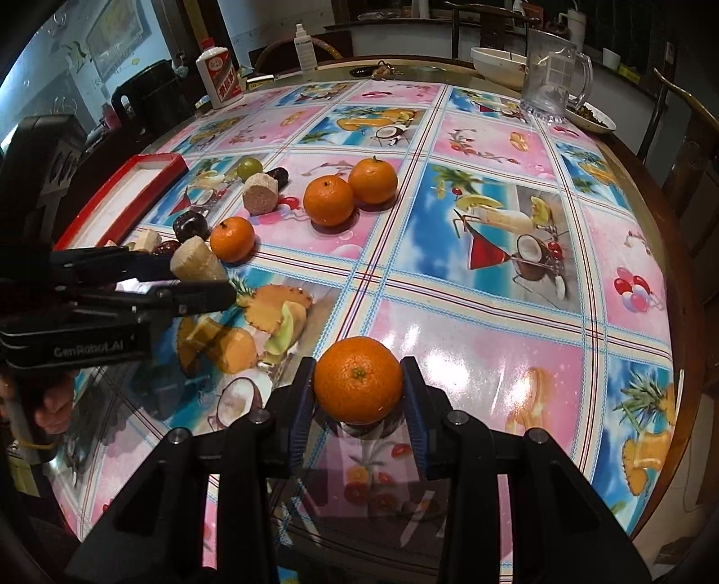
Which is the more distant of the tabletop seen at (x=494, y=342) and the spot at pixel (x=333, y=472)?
The tabletop seen at (x=494, y=342) sits farther back.

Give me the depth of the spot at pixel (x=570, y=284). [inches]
Estimated at 5.6 inches.

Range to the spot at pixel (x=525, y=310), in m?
Roughly 0.140 meters from the viewpoint.

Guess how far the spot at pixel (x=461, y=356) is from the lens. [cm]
Roughly 13.3 centimeters from the viewpoint.

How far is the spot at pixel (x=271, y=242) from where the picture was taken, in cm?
The spot at pixel (x=271, y=242) sits about 19.4 centimeters away.

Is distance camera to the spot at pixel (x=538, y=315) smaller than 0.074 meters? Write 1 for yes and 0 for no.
0

